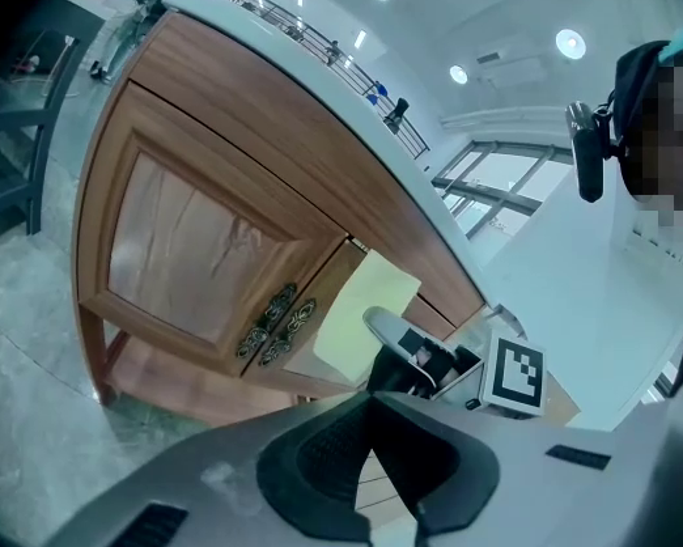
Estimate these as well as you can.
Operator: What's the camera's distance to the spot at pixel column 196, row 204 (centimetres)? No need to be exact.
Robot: approximately 17 centimetres
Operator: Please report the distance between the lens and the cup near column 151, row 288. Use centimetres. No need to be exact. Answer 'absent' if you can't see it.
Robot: absent
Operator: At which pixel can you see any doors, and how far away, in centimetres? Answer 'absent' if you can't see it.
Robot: column 192, row 237, 18 centimetres
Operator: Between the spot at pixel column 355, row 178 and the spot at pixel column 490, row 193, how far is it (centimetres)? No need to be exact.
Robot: approximately 446 centimetres
